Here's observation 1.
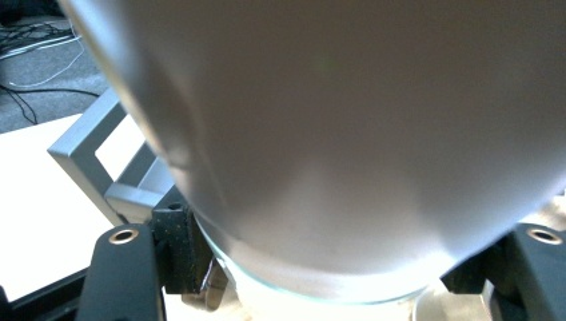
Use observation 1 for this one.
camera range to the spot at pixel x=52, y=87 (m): 1.52
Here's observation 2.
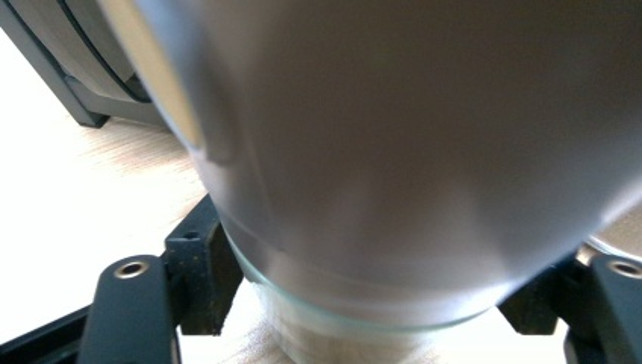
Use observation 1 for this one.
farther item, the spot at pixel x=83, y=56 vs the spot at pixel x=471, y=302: spot at pixel x=83, y=56
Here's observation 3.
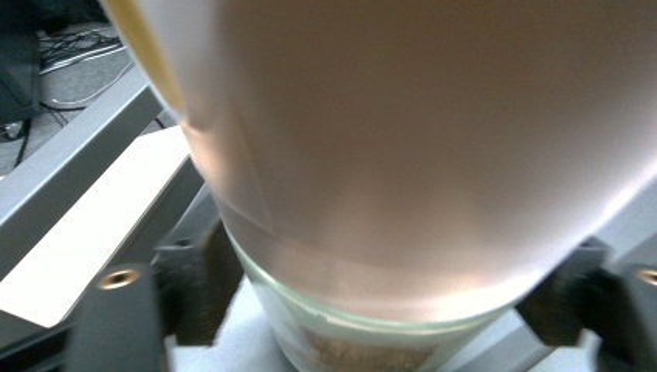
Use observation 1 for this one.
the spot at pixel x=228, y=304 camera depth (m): 0.23
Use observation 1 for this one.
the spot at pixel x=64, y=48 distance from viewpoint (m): 1.75
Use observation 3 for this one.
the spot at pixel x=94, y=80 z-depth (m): 1.67
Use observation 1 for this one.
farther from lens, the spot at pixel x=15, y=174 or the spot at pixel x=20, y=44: spot at pixel x=20, y=44
